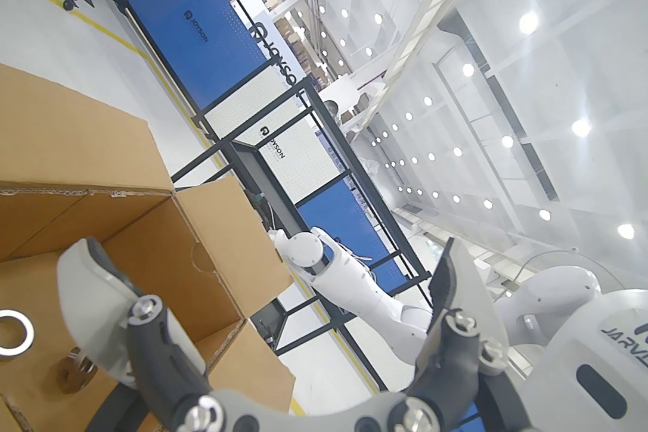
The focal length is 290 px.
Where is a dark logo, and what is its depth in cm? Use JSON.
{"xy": [191, 21], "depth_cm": 281.4}
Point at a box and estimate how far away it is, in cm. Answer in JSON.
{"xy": [43, 165], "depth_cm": 24.1}
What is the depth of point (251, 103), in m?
2.991
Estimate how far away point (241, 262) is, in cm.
47.9
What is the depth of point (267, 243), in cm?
53.1
